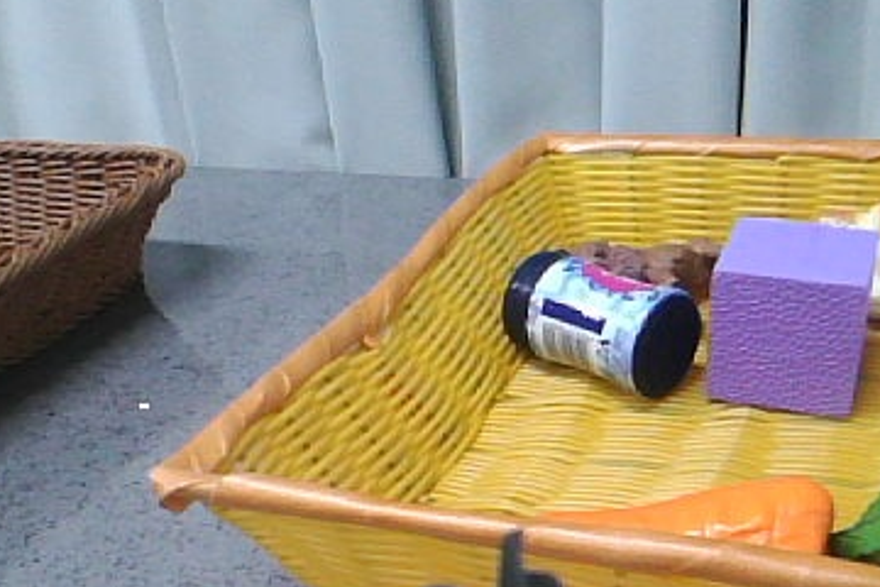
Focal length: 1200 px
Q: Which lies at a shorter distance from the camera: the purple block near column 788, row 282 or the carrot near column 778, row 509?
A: the carrot
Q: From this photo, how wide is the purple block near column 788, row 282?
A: 2.3 inches
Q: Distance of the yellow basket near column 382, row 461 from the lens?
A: 17.4 inches
